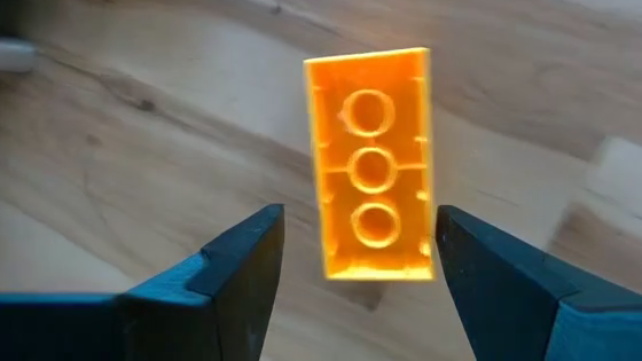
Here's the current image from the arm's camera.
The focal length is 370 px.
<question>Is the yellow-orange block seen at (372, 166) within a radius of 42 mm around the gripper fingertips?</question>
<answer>Yes</answer>
